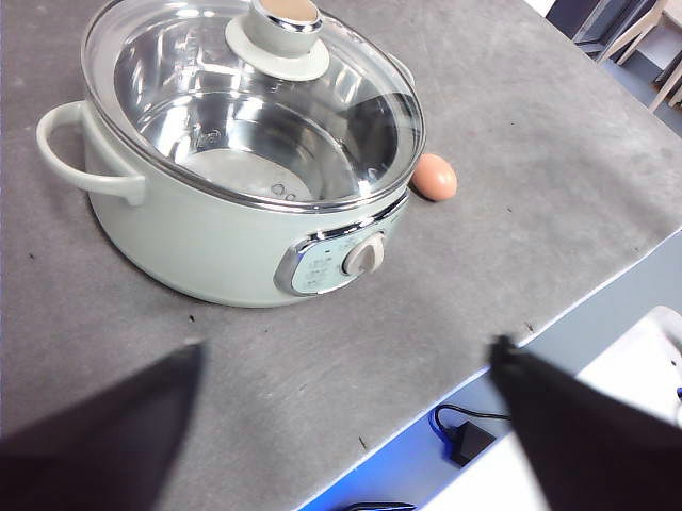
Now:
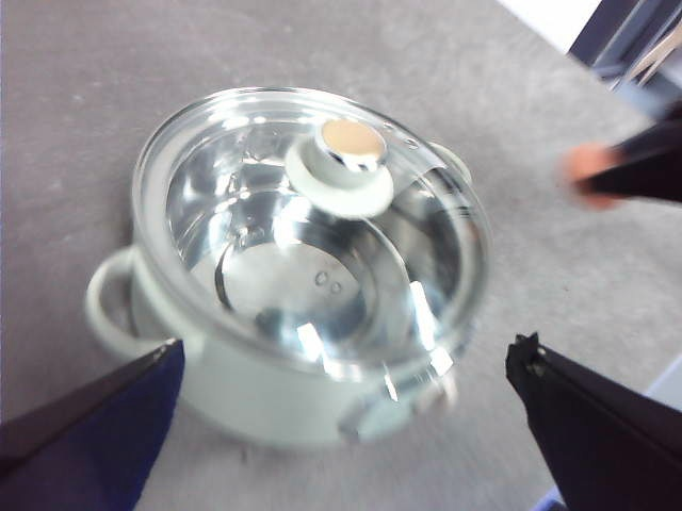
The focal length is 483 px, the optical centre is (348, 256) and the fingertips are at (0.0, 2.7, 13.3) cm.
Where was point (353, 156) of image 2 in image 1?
[289, 19]
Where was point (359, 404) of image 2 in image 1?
[291, 250]
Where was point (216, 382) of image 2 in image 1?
[159, 230]
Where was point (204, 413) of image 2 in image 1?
[152, 273]
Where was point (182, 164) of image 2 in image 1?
[132, 43]
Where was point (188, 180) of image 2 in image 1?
[140, 66]
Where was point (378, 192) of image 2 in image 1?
[315, 61]
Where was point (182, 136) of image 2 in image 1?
[131, 20]
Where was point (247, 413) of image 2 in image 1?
[190, 263]
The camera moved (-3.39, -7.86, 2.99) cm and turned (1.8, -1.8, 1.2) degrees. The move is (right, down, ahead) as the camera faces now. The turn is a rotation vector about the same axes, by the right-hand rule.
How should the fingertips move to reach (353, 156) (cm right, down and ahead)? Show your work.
Same point in image 1: (289, 19)
Lens distortion: small
With the camera's turn undone = (289, 19) rotated by (-1.8, 1.8, -1.2) degrees = (300, 39)
Parallax in y = 39 - 156 = -117 px
Pixels from centre = 39 - 256 = -217 px
Depth = (focal length × move down - pixels from centre × move ahead) / parallax = (483 × (-7.86) - (-217) × 2.99) / (-117) = (-3796.38 - (-648.83)) / (-117) = -3147.55 / (-117) = 26.9 cm
Right of the camera = (x - centre x) × depth / focal length = (353 - 348) × 26.9 / 483 = 0.3 cm
Down from the camera = (y - centre y) × depth / focal length = (156 - 256) × 26.9 / 483 = -5.6 cm
Offset = (right, down, depth) - fingertips = (0.3, -5.6, 26.9) - (0.0, 2.7, 13.3) = (0.3, -8.3, 13.6) cm
If I closed now, would that point be between the fingertips? no
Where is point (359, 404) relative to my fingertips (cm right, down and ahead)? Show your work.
Same point in image 1: (291, 250)
Lens distortion: small
With the camera's turn undone = (291, 250) rotated by (-1.8, 1.8, -1.2) degrees = (306, 266)
Parallax in y = 266 - 404 = -138 px
Pixels from centre = 266 - 256 = 10 px
Depth = (focal length × move down - pixels from centre × move ahead) / parallax = (483 × (-7.86) - 10 × 2.99) / (-138) = (-3796.38 - 29.9) / (-138) = -3826.28 / (-138) = 27.7 cm
Right of the camera = (x - centre x) × depth / focal length = (359 - 348) × 27.7 / 483 = 0.6 cm
Down from the camera = (y - centre y) × depth / focal length = (404 - 256) × 27.7 / 483 = 8.5 cm
Offset = (right, down, depth) - fingertips = (0.6, 8.5, 27.7) - (0.0, 2.7, 13.3) = (0.6, 5.8, 14.4) cm
If I closed now, would that point be between the fingertips? no
